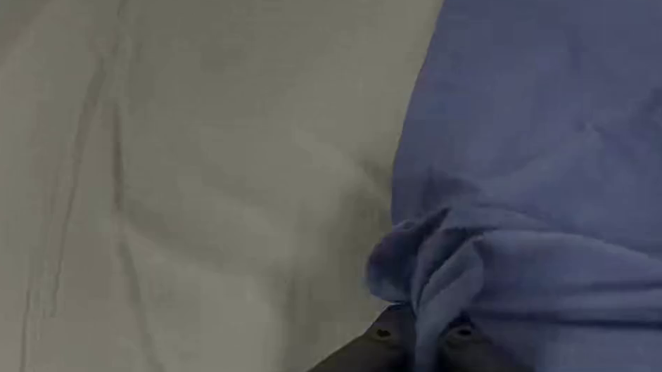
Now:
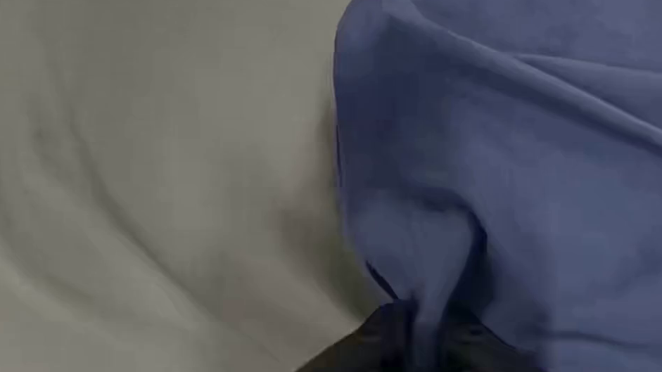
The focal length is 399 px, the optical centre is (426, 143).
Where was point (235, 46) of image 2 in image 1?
[363, 20]
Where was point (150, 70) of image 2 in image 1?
[304, 27]
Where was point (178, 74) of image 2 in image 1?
[325, 31]
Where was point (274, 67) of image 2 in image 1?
[390, 33]
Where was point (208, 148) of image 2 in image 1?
[351, 67]
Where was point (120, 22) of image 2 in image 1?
out of view
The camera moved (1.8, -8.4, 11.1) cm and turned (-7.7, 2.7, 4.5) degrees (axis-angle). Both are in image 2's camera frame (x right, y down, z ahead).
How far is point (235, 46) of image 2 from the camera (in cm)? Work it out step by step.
Same point in image 1: (363, 20)
Lens distortion: too large to triangulate
Estimated depth ~ 17.0 cm
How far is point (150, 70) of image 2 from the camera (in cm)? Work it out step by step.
Same point in image 1: (304, 27)
Lens distortion: too large to triangulate
Estimated depth ~ 16.2 cm
